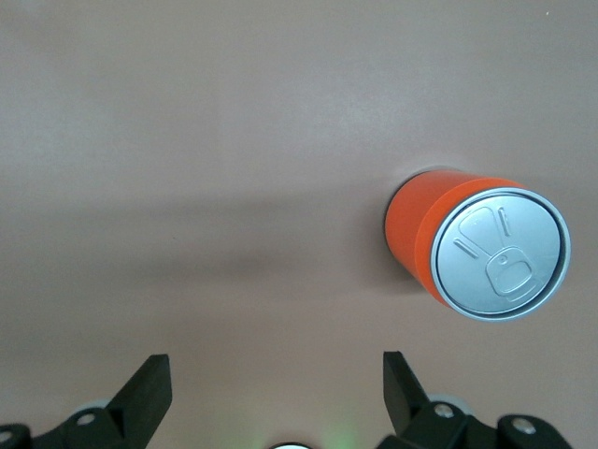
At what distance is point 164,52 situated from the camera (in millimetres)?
553

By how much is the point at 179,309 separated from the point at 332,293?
274 millimetres

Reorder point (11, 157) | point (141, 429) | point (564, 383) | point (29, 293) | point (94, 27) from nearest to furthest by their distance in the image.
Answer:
1. point (141, 429)
2. point (94, 27)
3. point (11, 157)
4. point (29, 293)
5. point (564, 383)

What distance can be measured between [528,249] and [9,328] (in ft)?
2.778

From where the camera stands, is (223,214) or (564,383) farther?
(564,383)

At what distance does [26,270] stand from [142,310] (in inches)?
8.30

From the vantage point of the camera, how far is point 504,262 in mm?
426

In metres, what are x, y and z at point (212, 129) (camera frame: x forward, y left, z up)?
(0.579, 0.142, 0.155)

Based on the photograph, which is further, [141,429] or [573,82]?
[573,82]

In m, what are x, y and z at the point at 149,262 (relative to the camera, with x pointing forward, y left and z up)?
(0.627, 0.263, -0.063)

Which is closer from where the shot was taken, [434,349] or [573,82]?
[573,82]

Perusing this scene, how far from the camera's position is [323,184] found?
0.599 m

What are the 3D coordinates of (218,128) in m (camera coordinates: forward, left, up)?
(0.579, 0.133, 0.156)

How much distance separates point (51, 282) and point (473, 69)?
792 millimetres

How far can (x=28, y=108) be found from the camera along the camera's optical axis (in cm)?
57.0

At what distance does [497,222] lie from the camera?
0.415 m

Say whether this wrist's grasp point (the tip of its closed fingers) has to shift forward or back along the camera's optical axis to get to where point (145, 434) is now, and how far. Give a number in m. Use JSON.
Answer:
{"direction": "back", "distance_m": 0.038}

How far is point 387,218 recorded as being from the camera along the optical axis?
1.940 ft

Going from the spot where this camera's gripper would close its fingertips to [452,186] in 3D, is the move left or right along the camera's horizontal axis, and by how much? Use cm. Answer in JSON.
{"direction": "right", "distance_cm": 20.0}

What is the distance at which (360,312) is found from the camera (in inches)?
25.60

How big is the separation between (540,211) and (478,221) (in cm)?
7.2

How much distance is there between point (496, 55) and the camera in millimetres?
556

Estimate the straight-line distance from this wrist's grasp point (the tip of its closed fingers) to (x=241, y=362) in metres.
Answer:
0.552

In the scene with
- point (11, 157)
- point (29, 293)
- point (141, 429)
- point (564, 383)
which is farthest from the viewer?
point (564, 383)

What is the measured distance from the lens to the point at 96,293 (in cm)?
63.9

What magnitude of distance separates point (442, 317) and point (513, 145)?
31.8 cm

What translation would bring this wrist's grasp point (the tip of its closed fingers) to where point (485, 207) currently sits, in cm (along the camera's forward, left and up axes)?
(24.7, -22.1, 8.1)
